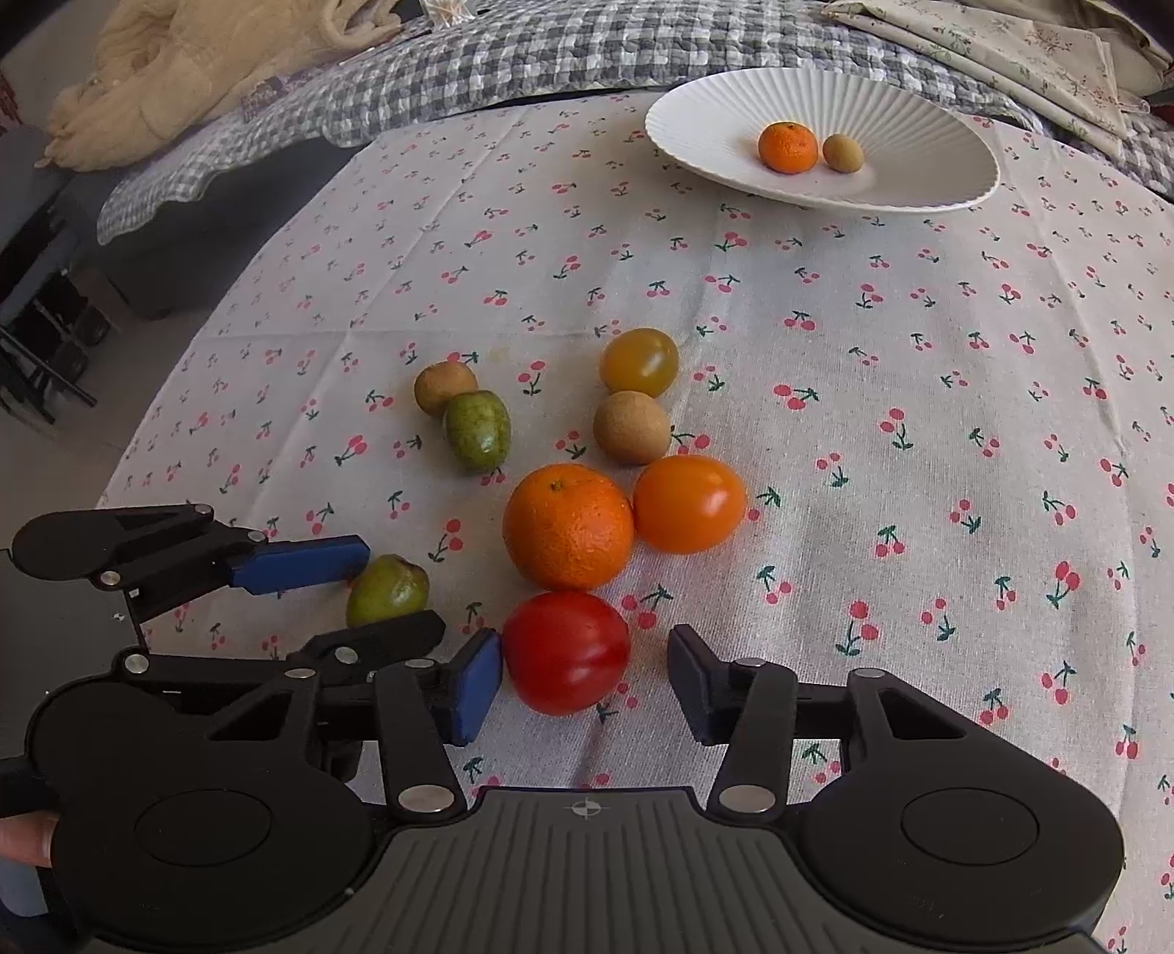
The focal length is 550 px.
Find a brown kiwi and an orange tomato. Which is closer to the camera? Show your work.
Brown kiwi: at (630, 428), depth ≈ 19.2 cm
Orange tomato: at (688, 503), depth ≈ 16.8 cm
Depths: 16.8 < 19.2
Closer to the camera: orange tomato
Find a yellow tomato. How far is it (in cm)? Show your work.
Location: (638, 360)
Endpoints: (601, 357), (679, 366)
Apparent span = √((679 − 601)² + (366 − 357)²) = 79 px
Physical span ≈ 3.1 cm
Depth = focal length × physical span ÷ apparent span = 550 × 3.1 ÷ 79 = 21.6 cm
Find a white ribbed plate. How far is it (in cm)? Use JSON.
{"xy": [910, 110], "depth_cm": 24.8}
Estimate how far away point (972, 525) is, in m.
0.163
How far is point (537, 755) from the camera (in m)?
0.161
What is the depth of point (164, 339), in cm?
105.9
